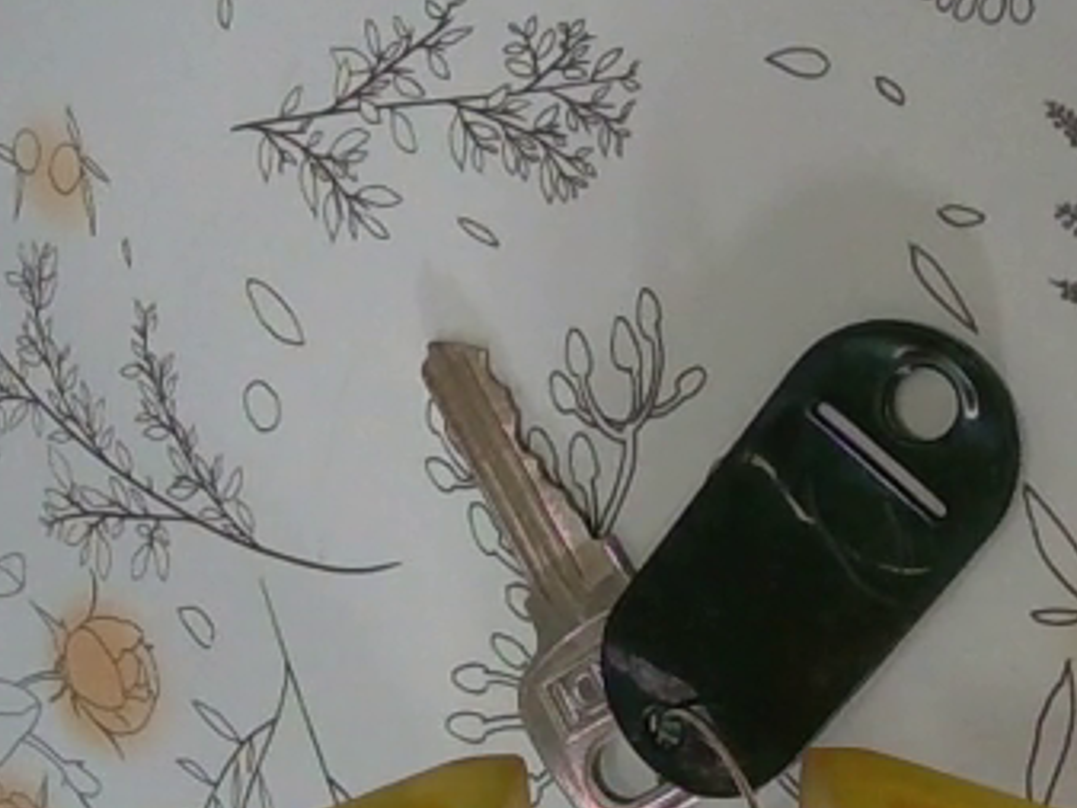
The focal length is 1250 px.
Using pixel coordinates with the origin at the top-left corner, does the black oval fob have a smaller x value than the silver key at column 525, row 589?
no
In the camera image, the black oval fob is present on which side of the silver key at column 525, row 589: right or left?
right
